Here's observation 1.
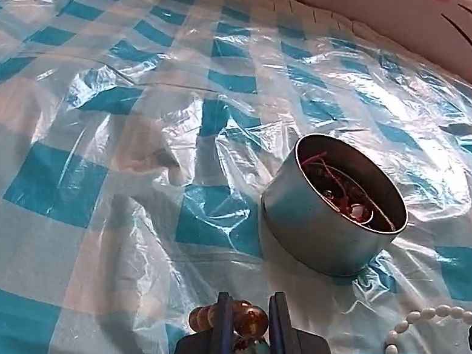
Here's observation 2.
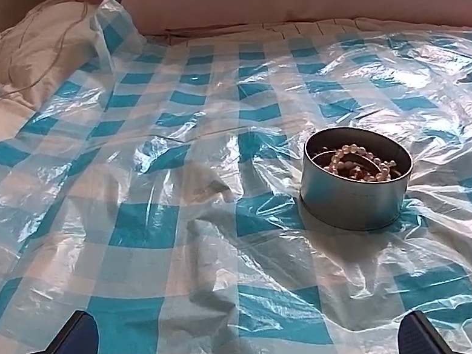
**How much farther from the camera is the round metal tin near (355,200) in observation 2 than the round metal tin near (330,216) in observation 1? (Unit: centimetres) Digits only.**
6.8

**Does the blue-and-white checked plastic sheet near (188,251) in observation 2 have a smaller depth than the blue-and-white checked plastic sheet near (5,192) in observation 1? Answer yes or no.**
No.

